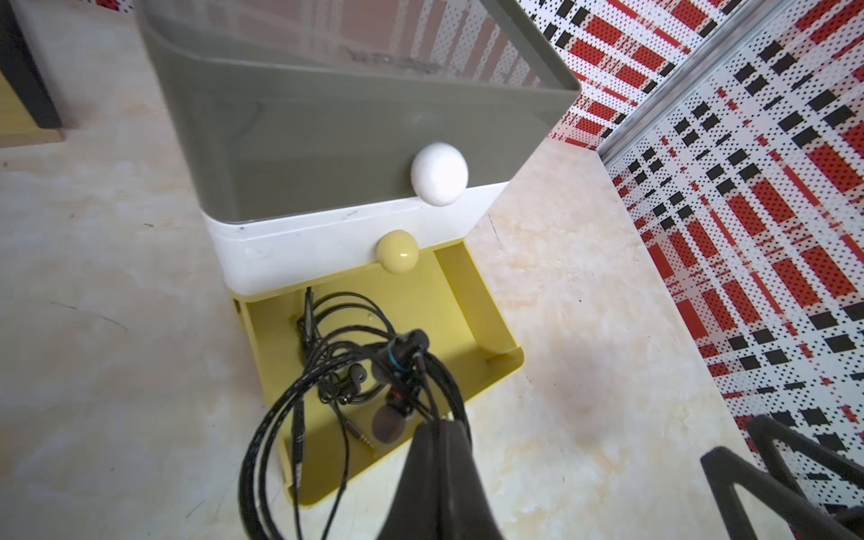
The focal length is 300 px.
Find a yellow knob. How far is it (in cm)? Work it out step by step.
Position in the image: (397, 250)
Endpoints: (386, 234), (409, 270)
Apparent size = sqrt((409 - 386)^2 + (270 - 234)^2) = 43 px
Physical size: about 2.7 cm
Depth = focal length * physical size / apparent size = 300 * 2.7 / 43 = 18.8 cm
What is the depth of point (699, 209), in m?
0.560
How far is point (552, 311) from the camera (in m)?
0.396
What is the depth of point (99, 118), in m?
0.271
